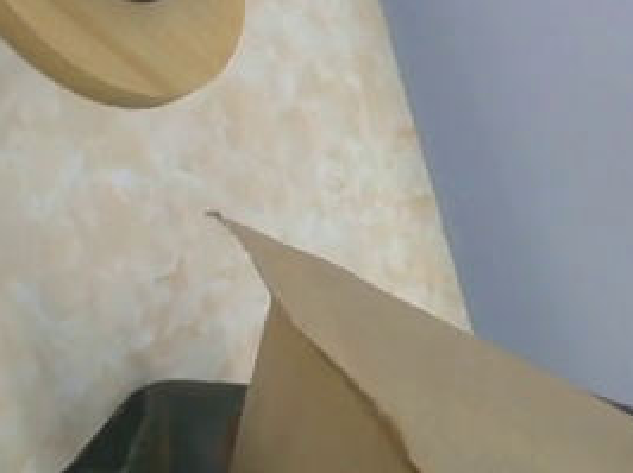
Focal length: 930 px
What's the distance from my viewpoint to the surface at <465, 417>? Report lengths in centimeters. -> Maybe 10.8cm.
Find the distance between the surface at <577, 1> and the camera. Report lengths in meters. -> Somewhere near 0.702m.
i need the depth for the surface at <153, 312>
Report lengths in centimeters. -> It's 45.4cm away.
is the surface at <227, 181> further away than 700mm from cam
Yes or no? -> No
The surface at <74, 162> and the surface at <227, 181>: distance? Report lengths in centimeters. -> roughly 10.8cm
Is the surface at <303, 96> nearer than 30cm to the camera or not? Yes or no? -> No
